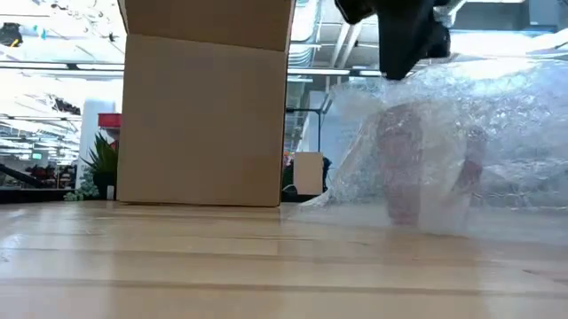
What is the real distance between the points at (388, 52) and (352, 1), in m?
0.098
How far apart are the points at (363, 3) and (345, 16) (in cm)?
2.4
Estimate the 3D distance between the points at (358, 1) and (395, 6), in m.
0.067
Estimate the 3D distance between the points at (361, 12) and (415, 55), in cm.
9.7
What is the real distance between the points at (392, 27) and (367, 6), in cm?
8.4
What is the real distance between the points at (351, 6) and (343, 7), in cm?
0.9
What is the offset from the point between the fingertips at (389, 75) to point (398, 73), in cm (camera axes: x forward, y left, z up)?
0.3, -1.0, 0.3
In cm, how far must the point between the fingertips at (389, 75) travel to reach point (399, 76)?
1.3
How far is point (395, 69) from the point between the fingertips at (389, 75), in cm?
1.3
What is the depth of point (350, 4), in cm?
32.1
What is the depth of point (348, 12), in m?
0.332
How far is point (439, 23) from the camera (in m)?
0.277
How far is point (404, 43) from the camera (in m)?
0.252
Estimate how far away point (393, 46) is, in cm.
25.7
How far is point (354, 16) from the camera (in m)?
0.336
